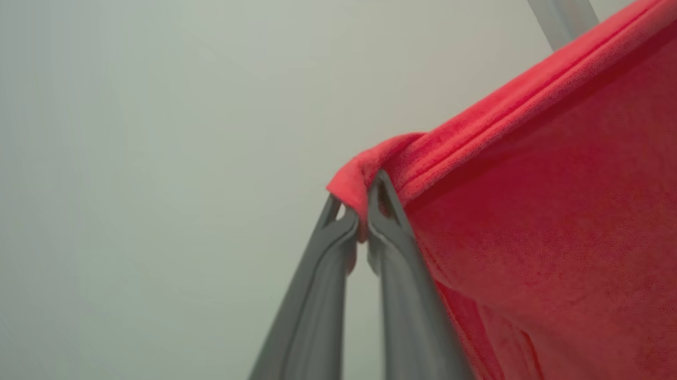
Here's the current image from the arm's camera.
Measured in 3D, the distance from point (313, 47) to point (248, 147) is 154 mm.
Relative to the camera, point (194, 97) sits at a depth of 410 mm.
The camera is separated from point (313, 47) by 391 mm.
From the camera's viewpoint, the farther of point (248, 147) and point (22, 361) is point (22, 361).
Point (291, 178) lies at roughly 433 mm from the camera.
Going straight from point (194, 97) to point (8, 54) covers 252 mm.
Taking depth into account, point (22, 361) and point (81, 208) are 277 mm apart.
